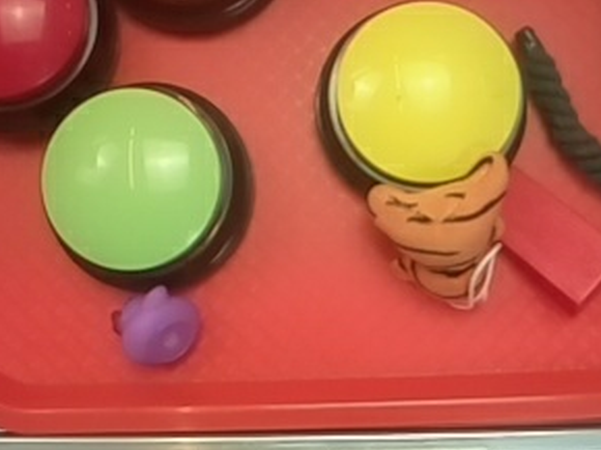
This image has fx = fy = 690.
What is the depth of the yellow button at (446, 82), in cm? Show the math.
Real size: about 7.1 cm
Opposite edges: (340, 135), (509, 51)
Size in the image = sqrt((509 - 340)^2 + (135 - 51)^2) = 189 px
Depth = focal length * real size / size in the image = 690 * 7.1 / 189 = 25.9 cm
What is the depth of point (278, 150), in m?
0.291
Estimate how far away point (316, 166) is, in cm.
29.1
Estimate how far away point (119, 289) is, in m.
0.289
